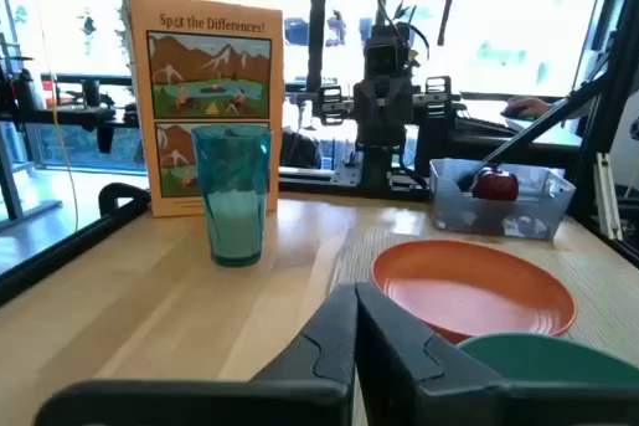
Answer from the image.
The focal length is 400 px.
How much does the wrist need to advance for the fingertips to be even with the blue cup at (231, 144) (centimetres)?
33.1 cm

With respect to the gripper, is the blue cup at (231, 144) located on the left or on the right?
Left

